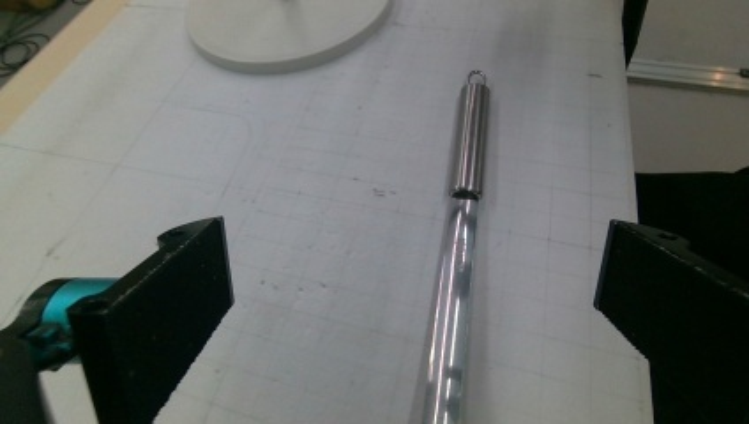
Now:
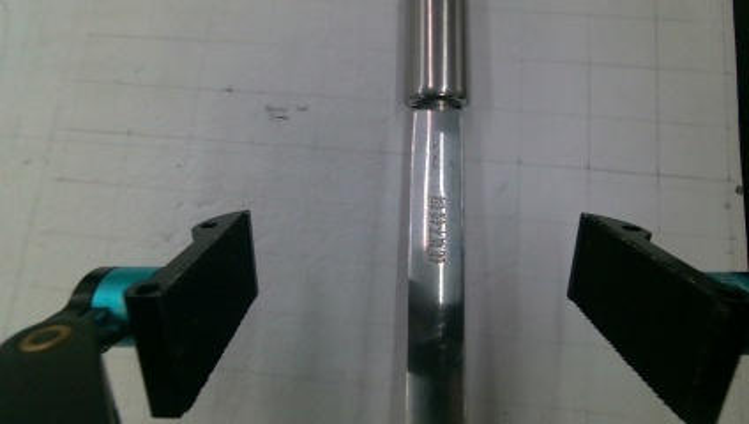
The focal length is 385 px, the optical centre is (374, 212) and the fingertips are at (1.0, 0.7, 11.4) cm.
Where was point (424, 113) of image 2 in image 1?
[458, 201]
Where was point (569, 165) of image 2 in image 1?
[538, 236]
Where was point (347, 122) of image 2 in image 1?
[416, 202]
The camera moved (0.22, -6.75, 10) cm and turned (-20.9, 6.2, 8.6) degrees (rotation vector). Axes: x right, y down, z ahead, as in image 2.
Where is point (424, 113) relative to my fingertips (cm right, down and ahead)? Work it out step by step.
Same point in image 1: (458, 201)
Lens distortion: small
Without the rotation = (458, 201) rotated by (20.9, -6.2, -8.6) degrees = (406, 44)
Parallax in y = 44 - 113 = -69 px
Pixels from centre = 44 - 212 = -168 px
Depth = (focal length × move down - pixels from centre × move ahead) / parallax = (385 × (-6.75) - (-168) × 10) / (-69) = (-2598.75 - (-1680)) / (-69) = -918.75 / (-69) = 13.3 cm
Right of the camera = (x - centre x) × depth / focal length = (424 - 374) × 13.3 / 385 = 1.7 cm
Down from the camera = (y - centre y) × depth / focal length = (113 - 212) × 13.3 / 385 = -3.4 cm
Offset = (right, down, depth) - fingertips = (1.7, -3.4, 13.3) - (1.0, 0.7, 11.4) = (0.7, -4.1, 1.9) cm
Between the fingers? no
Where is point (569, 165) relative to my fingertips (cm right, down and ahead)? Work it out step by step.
Same point in image 1: (538, 236)
Lens distortion: small
Without the rotation = (538, 236) rotated by (20.9, -6.2, -8.6) degrees = (489, 71)
Parallax in y = 71 - 165 = -94 px
Pixels from centre = 71 - 212 = -141 px
Depth = (focal length × move down - pixels from centre × move ahead) / parallax = (385 × (-6.75) - (-141) × 10) / (-94) = (-2598.75 - (-1410)) / (-94) = -1188.75 / (-94) = 12.6 cm
Right of the camera = (x - centre x) × depth / focal length = (569 - 374) × 12.6 / 385 = 6.4 cm
Down from the camera = (y - centre y) × depth / focal length = (165 - 212) × 12.6 / 385 = -1.5 cm
Offset = (right, down, depth) - fingertips = (6.4, -1.5, 12.6) - (1.0, 0.7, 11.4) = (5.4, -2.2, 1.2) cm
Between the fingers? no
